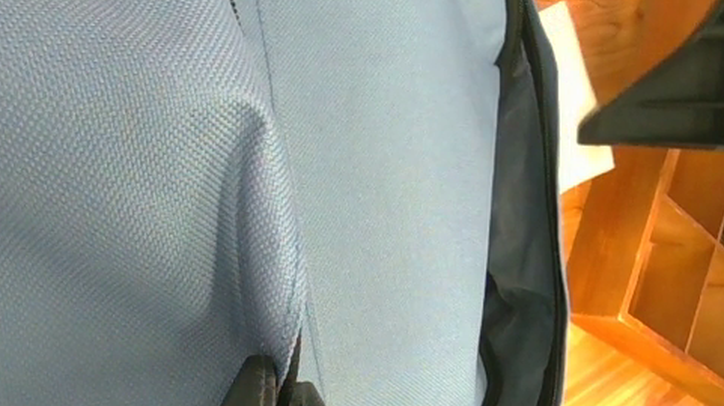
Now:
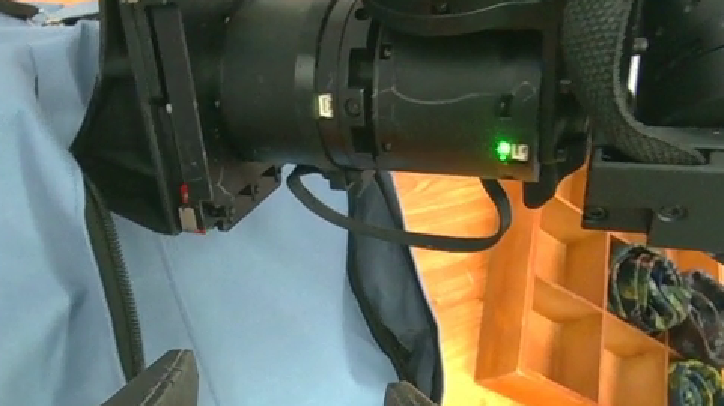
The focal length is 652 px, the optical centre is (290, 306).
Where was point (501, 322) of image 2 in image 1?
[605, 247]
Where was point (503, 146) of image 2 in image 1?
moved
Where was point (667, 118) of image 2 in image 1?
moved
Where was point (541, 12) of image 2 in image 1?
out of view
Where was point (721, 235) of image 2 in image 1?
moved
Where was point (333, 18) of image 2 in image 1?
moved
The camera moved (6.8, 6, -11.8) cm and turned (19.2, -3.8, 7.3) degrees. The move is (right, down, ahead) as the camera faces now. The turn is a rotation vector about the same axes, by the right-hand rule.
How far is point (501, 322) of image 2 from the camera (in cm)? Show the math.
In image 1: (605, 247)
Lens distortion: small
Without the rotation = (605, 247) rotated by (-19.2, 3.8, -7.3) degrees = (670, 425)
Disparity in x = 670 - 501 = 169 px
Pixels from centre = 670 - 290 = 380 px
Depth = (focal length * move right - pixels from centre * move ahead) / disparity = (652 * 6.8 - 380 * (-11.8)) / 169 = (4433.6 - (-4484)) / 169 = 8917.6 / 169 = 52.8 cm
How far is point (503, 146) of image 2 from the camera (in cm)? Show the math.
In image 1: it moved, so can't triangulate
Depth by eye: about 18.2 cm
